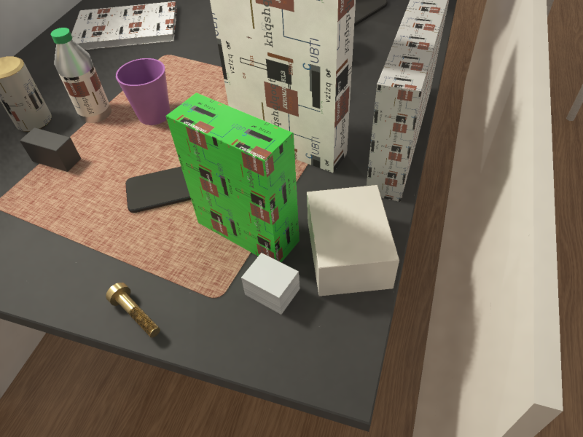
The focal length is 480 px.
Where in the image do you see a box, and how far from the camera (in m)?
(238, 175), 0.572 m

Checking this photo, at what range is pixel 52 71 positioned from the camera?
103.2 centimetres

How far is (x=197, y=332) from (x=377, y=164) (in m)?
0.35

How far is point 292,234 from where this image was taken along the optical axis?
673 mm

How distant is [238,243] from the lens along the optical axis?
69.9cm

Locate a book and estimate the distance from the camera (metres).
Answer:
[125,25], 1.111 metres

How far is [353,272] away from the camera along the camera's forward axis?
607 mm

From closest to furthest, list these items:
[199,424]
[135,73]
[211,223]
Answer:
[211,223]
[135,73]
[199,424]

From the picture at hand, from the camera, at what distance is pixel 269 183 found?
1.807 feet

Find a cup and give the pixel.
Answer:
(146,95)

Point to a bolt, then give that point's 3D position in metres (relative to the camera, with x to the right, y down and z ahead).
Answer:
(130, 306), at (-0.207, 0.114, 0.621)

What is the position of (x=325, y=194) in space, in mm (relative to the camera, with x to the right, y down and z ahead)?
(47, -33, 672)

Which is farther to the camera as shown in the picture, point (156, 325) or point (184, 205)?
point (184, 205)

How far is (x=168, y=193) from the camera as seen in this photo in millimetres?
768

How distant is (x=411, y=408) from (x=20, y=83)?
110.3 centimetres

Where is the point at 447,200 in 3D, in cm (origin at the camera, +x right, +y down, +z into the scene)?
(52.7, -6.0, 162.8)

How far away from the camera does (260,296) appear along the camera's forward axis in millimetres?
625

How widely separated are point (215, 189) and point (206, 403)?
0.79m

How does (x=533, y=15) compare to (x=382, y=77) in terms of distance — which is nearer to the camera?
(x=382, y=77)

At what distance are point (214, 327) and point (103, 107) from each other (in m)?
0.51

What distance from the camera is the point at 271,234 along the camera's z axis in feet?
2.04
